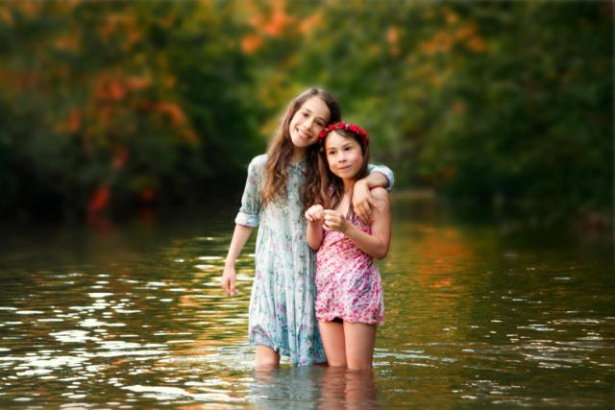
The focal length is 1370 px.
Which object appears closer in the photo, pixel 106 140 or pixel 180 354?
pixel 180 354

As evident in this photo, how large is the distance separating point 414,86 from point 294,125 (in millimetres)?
37603

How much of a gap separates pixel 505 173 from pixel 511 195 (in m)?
11.6

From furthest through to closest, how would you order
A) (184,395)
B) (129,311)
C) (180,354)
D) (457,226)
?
(457,226) > (129,311) > (180,354) > (184,395)

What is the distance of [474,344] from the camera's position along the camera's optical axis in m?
9.66

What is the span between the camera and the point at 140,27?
4681 centimetres

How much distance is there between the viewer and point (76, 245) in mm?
23484

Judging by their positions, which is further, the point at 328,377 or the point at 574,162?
the point at 574,162

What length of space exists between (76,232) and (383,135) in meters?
26.8

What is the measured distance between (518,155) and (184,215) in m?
9.00

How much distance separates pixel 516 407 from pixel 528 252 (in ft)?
43.9

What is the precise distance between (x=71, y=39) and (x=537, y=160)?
48.0ft

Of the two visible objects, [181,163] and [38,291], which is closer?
[38,291]

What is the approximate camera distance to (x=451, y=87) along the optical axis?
127 feet

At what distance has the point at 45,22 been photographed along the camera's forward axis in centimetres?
3822

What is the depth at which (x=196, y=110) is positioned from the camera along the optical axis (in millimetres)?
48062

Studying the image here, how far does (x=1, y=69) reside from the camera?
36.7 m

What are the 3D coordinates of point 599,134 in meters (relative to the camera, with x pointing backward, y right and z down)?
(-32.88, 6.99, -1.68)

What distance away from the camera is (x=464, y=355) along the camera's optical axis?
9.09 m

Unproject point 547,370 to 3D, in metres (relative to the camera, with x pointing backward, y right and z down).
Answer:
(-8.42, 1.47, 1.01)

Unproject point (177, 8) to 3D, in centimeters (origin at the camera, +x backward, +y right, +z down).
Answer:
(-5062, -480, -727)

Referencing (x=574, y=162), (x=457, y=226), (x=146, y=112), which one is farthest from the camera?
(x=146, y=112)

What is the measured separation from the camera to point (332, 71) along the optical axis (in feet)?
163
